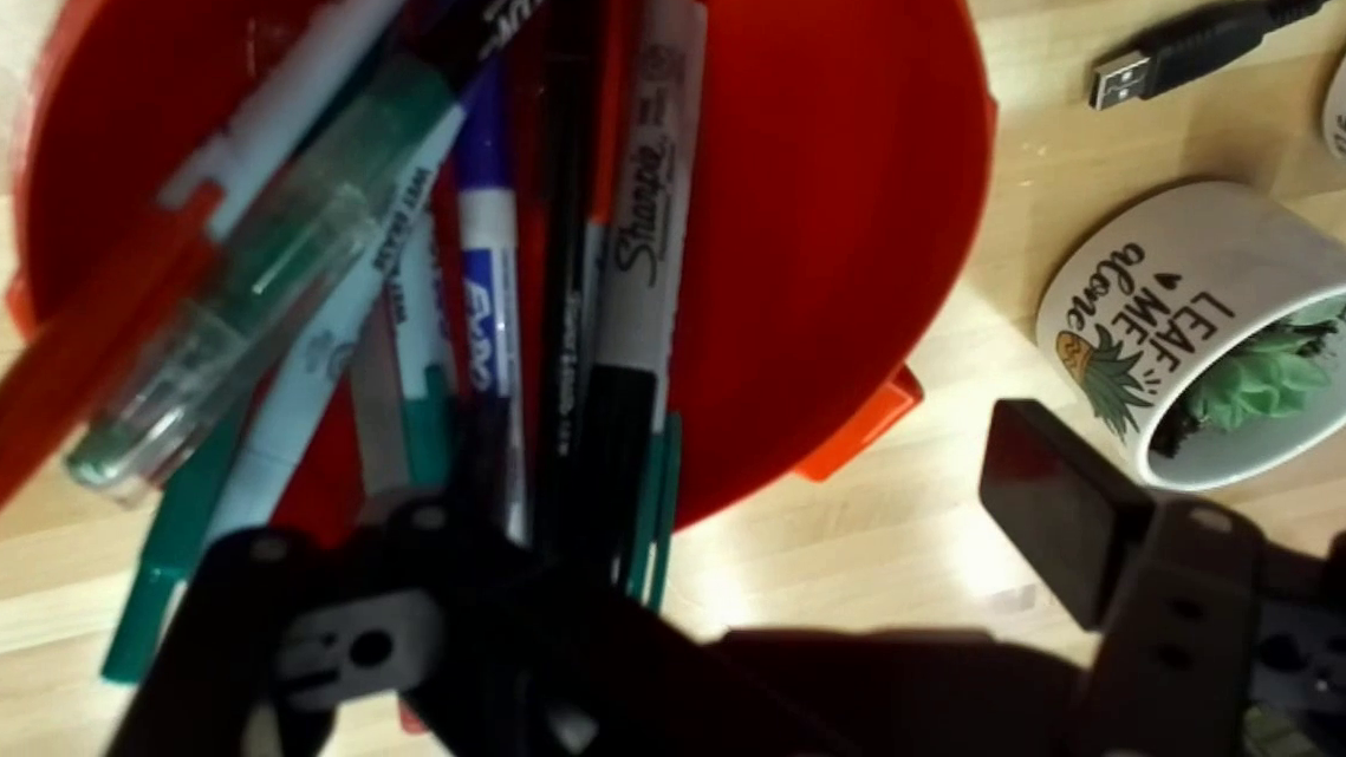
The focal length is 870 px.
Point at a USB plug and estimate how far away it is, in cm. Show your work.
Pixel: (1163, 62)
Endpoints: (1189, 12), (1215, 72)
Apparent span = sqrt((1215 - 1189)^2 + (72 - 12)^2) = 65 px
Real span: about 1.7 cm
Depth = focal length * real span / apparent span = 870 * 1.7 / 65 = 22.8 cm
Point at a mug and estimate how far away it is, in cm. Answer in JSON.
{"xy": [839, 201], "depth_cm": 16.2}
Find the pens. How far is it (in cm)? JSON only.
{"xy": [496, 319], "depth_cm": 14.9}
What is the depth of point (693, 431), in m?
0.17
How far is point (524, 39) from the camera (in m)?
0.16
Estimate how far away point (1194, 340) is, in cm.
22.4
